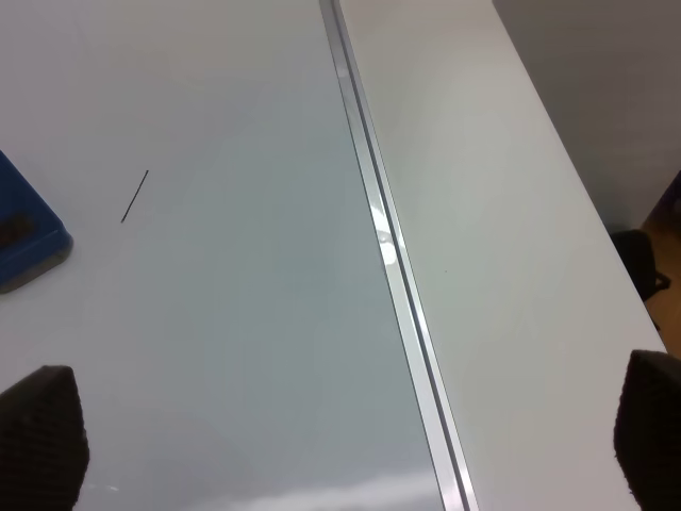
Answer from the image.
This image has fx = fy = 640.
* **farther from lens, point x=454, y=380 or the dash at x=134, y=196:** the dash at x=134, y=196
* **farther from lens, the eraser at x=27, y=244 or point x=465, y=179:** point x=465, y=179
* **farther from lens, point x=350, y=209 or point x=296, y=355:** point x=350, y=209
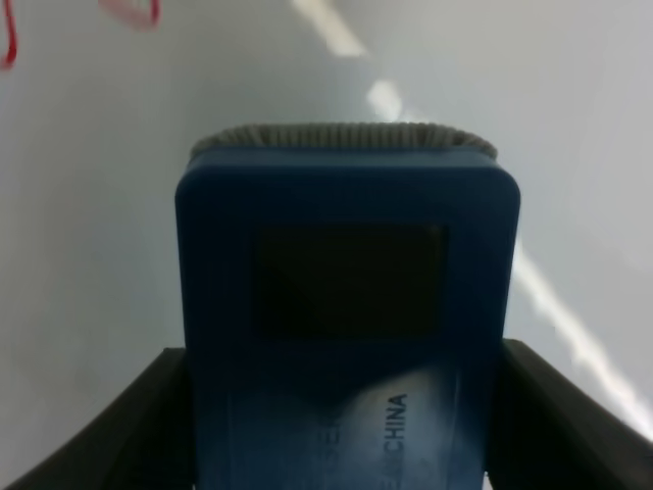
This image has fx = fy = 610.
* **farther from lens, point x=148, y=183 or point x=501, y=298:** point x=148, y=183
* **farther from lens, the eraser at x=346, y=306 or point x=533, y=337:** point x=533, y=337
